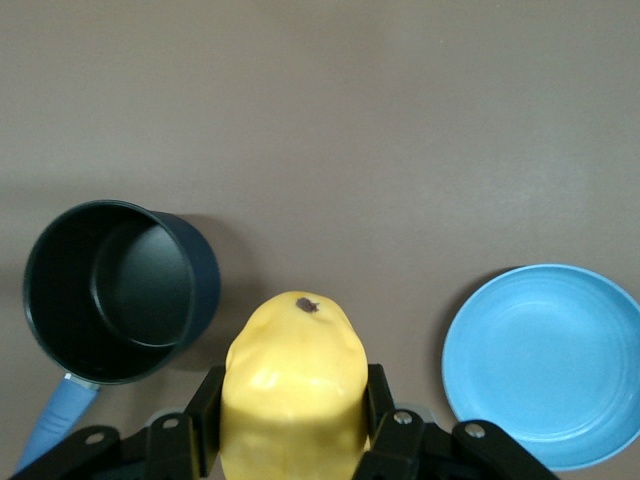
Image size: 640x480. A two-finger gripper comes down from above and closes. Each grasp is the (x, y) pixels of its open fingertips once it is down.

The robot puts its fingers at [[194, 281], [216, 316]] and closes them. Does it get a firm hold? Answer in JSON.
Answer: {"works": false, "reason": "slips"}

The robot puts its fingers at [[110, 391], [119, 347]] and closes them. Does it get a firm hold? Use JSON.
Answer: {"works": true}

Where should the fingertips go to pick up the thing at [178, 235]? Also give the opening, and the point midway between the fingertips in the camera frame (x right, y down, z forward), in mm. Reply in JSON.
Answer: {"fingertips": [[186, 295], [225, 302]], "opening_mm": 42, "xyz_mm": [-117, 57, 388]}

